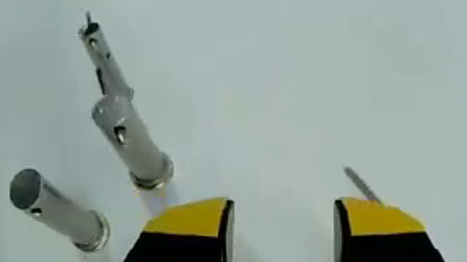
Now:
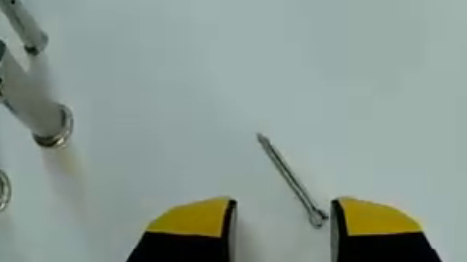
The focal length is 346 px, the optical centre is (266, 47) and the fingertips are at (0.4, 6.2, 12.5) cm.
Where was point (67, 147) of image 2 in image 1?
[165, 190]
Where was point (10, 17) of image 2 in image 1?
[103, 70]
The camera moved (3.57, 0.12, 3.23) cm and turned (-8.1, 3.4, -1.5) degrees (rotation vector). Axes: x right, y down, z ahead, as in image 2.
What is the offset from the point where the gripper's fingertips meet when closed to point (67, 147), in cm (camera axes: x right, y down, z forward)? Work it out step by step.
Match in image 1: (165, 190)
Lens distortion: too large to triangulate
Depth ≈ 15.3 cm
Right of the camera ≈ -10.3 cm
Down from the camera ≈ 5.2 cm
From the fingertips = (right, down, depth) - fingertips = (-10.3, 5.2, 15.3) - (0.4, 6.2, 12.5) = (-10.7, -1.0, 2.8) cm
Between the fingers? no
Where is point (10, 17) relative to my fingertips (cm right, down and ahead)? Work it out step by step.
Match in image 1: (103, 70)
Lens distortion: too large to triangulate
Depth ≈ 16.1 cm
Right of the camera ≈ -15.0 cm
Down from the camera ≈ -1.8 cm
From the fingertips = (right, down, depth) - fingertips = (-15.0, -1.8, 16.1) - (0.4, 6.2, 12.5) = (-15.4, -8.0, 3.6) cm
Between the fingers? no
